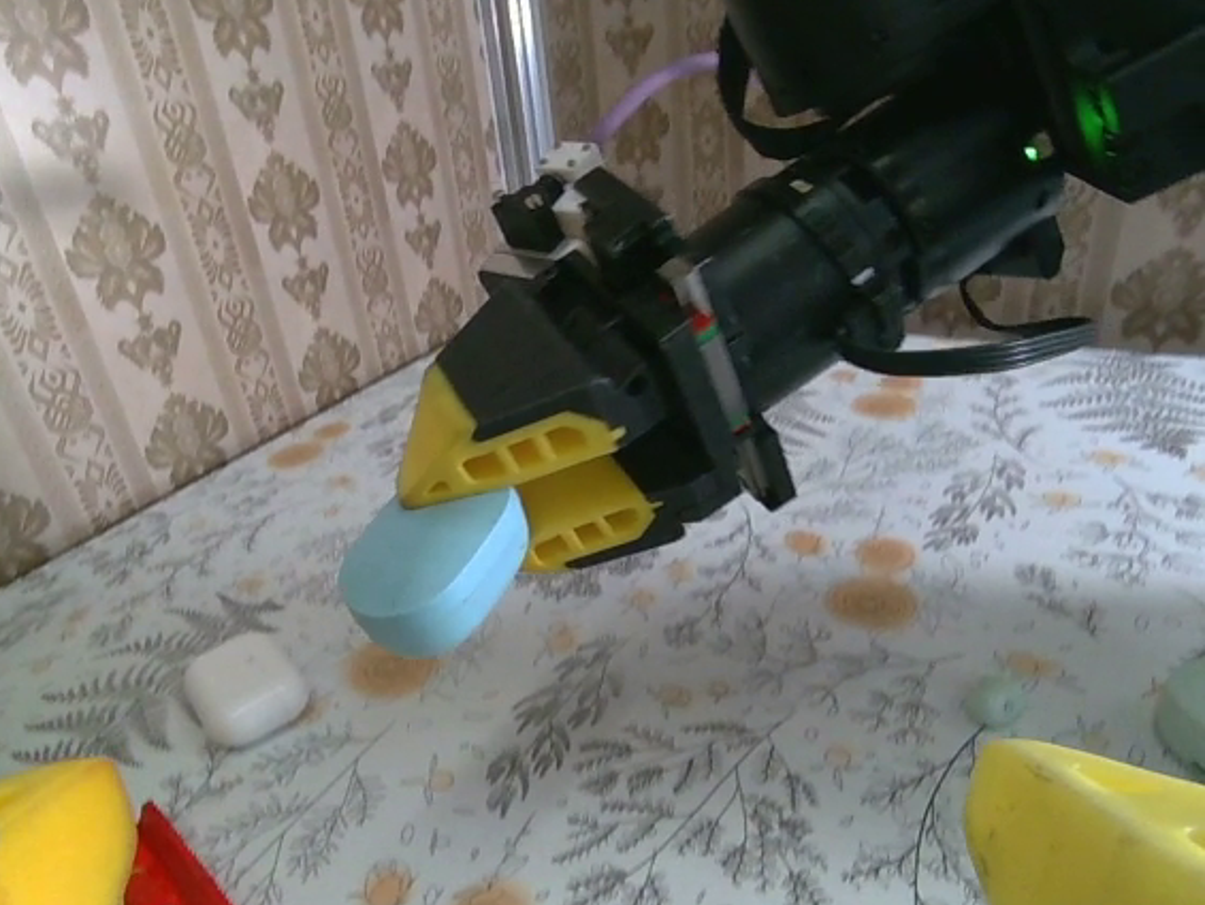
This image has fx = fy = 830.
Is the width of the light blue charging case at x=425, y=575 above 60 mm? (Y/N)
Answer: N
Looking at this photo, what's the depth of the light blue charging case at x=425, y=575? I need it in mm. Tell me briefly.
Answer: Around 218 mm.
